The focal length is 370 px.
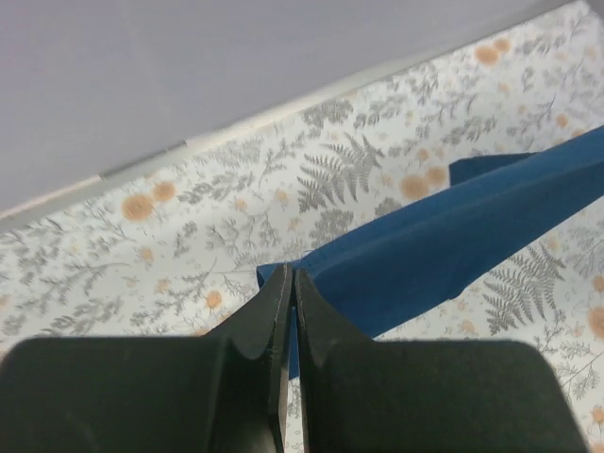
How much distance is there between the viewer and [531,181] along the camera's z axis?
8.14 inches

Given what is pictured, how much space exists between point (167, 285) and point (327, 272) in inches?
13.25

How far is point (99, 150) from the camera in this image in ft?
1.528

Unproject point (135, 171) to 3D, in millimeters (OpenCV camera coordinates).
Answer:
(-220, -81, 509)

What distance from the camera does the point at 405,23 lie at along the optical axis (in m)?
0.536

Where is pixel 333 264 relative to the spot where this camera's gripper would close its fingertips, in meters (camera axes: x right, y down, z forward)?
(0.021, -0.001, 0.035)

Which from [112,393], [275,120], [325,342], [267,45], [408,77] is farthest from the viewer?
[408,77]

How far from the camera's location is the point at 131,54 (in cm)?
36.2

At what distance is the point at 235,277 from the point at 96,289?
17.2 cm

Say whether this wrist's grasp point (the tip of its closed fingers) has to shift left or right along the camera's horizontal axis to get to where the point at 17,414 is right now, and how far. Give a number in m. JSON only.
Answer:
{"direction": "left", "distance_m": 0.021}

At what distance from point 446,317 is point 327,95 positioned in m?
0.365

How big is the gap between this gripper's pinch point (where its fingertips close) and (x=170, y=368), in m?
0.118

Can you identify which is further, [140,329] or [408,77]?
[408,77]

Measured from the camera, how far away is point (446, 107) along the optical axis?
58.2 centimetres

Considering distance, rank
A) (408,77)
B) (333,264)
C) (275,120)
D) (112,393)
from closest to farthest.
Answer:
(112,393) < (333,264) < (275,120) < (408,77)

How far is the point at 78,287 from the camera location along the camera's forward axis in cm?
45.7

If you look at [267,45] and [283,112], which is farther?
[283,112]

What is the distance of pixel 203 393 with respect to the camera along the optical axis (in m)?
0.031

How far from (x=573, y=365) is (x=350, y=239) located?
0.477 metres

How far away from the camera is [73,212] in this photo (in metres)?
0.484

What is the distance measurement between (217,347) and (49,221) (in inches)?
21.40

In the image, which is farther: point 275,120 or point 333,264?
point 275,120

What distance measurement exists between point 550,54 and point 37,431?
2.712 ft

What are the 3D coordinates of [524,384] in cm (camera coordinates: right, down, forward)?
(1.9, 1.3, 3.1)

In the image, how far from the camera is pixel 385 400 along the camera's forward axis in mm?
30

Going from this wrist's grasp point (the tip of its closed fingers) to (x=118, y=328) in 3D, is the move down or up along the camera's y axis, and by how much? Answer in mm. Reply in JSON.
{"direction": "down", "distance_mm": 102}

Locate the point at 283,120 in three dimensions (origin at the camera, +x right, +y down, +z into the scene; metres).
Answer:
(-0.016, -0.163, 0.552)
